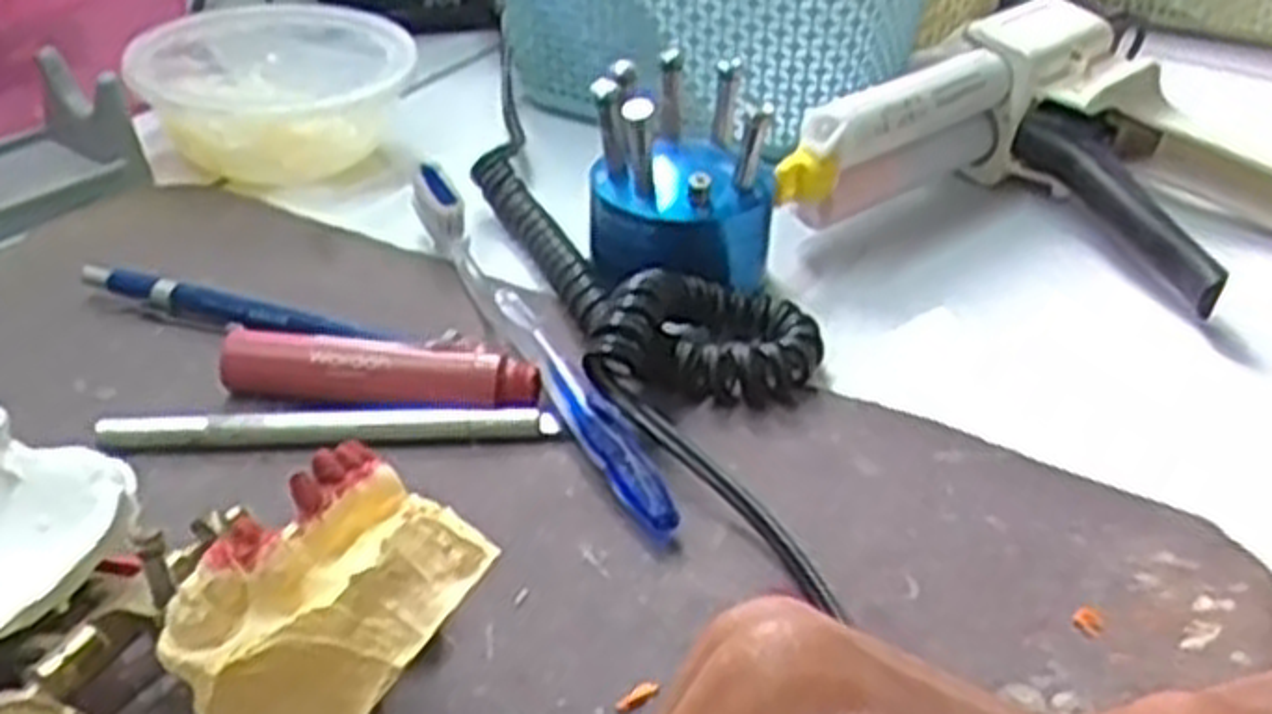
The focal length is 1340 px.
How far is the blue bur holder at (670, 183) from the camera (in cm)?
42.9
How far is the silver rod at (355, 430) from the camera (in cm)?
35.7
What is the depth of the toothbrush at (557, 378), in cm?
39.1
